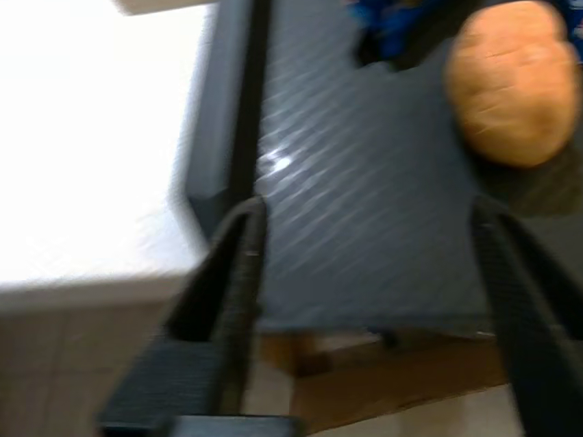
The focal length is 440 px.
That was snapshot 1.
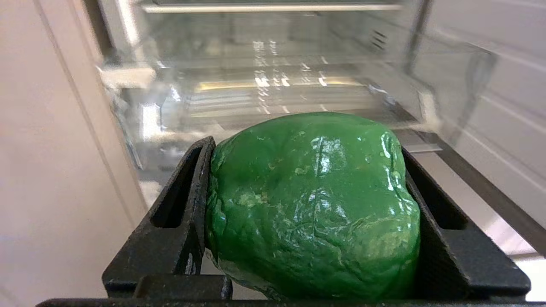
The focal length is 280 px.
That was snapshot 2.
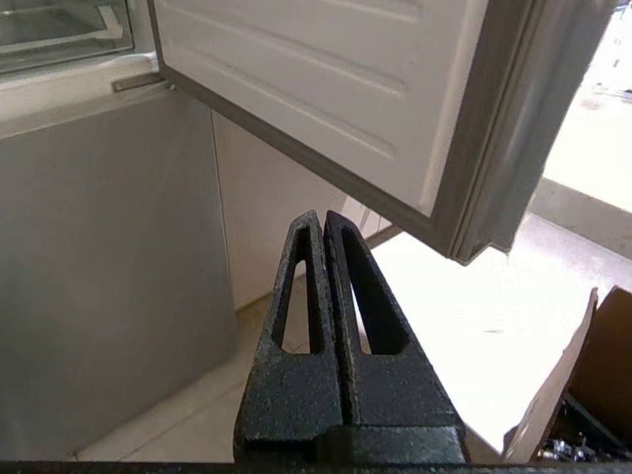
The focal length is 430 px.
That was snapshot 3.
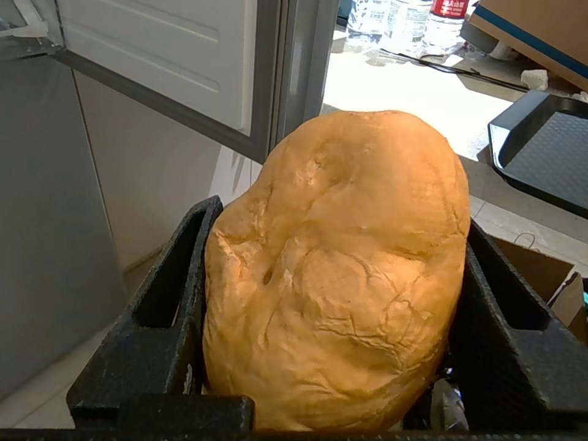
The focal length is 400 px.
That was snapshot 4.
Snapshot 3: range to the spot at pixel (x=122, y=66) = 59.6cm
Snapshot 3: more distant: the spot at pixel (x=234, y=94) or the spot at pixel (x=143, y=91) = the spot at pixel (x=143, y=91)
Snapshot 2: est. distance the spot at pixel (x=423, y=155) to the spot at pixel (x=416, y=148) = 1.3cm
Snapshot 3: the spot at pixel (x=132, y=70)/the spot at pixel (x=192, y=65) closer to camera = the spot at pixel (x=192, y=65)
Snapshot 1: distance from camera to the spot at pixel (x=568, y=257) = 21.5cm
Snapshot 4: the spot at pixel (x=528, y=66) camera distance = 65.7cm
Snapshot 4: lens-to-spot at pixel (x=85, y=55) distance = 52.2cm
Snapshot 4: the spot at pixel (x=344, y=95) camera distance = 52.4cm
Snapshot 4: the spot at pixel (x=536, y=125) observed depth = 46.1cm
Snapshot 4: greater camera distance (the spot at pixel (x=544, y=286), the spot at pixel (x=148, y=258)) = the spot at pixel (x=148, y=258)
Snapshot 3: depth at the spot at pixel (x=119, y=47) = 62.3cm
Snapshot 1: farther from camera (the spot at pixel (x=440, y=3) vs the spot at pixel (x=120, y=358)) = the spot at pixel (x=120, y=358)
